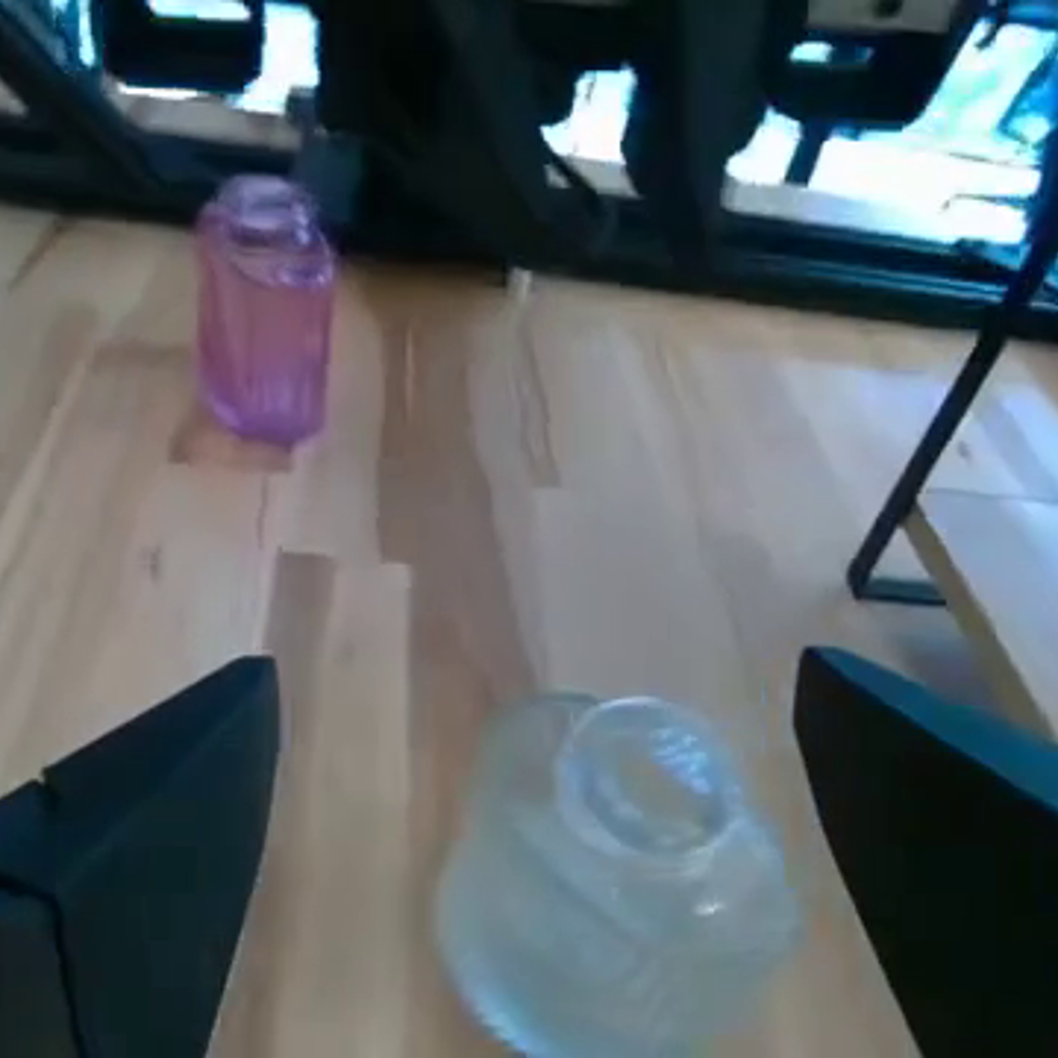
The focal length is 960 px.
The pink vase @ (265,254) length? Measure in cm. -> 9.3 centimetres.
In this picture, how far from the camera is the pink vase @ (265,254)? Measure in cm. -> 32.5 centimetres.
